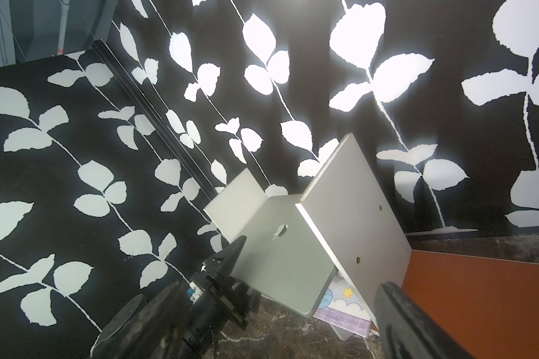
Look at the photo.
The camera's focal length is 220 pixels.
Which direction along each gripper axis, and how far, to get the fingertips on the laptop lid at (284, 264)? 0.7 centimetres to the right / 19.7 centimetres down / 18.6 centimetres forward
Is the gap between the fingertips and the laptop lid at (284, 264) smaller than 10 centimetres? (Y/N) N
